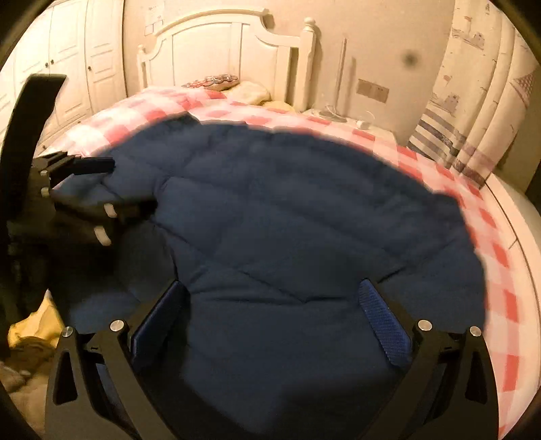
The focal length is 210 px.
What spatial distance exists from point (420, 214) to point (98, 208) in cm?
25.3

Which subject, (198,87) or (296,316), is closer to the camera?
(296,316)

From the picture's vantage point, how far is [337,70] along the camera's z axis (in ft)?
2.86

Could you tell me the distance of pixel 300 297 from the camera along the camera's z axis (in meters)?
0.10

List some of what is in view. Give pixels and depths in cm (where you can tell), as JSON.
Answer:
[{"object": "striped curtain", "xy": [473, 112]}, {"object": "white headboard", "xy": [216, 54], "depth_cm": 100.7}]

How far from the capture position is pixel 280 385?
0.231 ft

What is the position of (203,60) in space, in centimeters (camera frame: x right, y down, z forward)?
(-47.5, -115.1, 106.2)

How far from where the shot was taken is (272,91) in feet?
3.52

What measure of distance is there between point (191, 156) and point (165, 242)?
10.6 cm

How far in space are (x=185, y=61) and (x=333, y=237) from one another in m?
1.71

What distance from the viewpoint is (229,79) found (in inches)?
36.73

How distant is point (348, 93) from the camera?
37.05 inches

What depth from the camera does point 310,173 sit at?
16.5cm

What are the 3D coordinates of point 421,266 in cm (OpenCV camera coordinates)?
(10.3, 2.8, 11.4)

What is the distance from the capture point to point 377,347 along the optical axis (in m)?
0.08

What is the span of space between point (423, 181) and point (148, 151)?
442 millimetres

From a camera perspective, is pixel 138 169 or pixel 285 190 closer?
pixel 285 190
